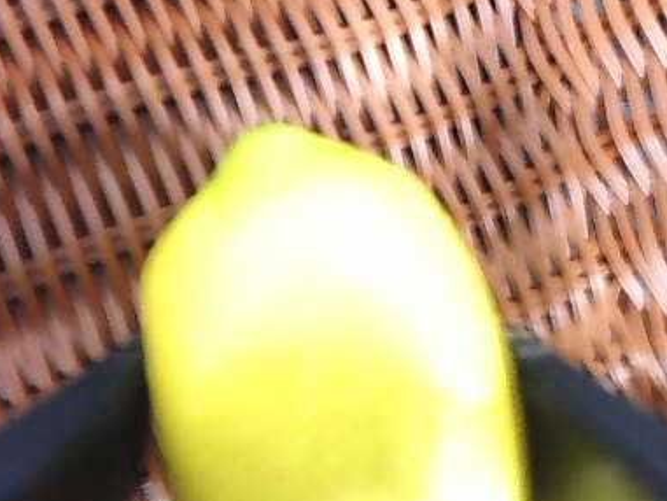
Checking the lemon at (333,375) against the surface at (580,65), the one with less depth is the lemon at (333,375).
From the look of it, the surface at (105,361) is 0.114 m from the camera.
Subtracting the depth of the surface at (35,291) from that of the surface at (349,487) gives -0.054 m.
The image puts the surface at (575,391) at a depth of 0.102 m.
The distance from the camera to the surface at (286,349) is 0.106 m.
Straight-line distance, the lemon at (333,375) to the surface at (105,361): 0.033 m.
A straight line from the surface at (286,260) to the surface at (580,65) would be 0.085 m long.
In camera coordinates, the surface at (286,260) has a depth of 0.109 m.
